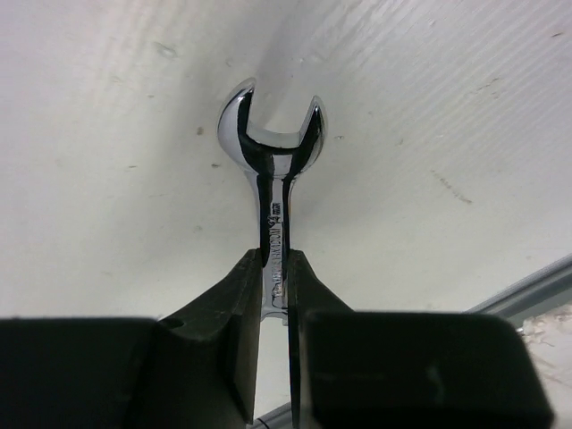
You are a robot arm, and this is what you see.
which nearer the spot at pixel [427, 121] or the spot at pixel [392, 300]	The spot at pixel [427, 121].
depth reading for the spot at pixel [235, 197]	15 cm.
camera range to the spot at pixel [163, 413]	4 cm.
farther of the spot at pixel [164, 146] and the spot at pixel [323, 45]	The spot at pixel [164, 146].
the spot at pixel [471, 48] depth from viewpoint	12 cm.
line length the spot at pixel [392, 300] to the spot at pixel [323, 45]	15 cm.
